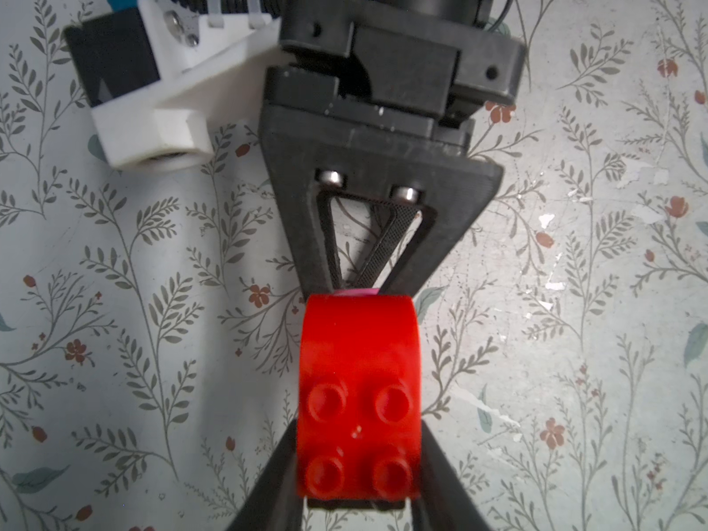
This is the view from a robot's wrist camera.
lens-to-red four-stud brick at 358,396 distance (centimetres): 8
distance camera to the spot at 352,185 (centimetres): 10
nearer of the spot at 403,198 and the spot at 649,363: spot at 403,198
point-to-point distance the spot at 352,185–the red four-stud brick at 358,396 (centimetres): 6
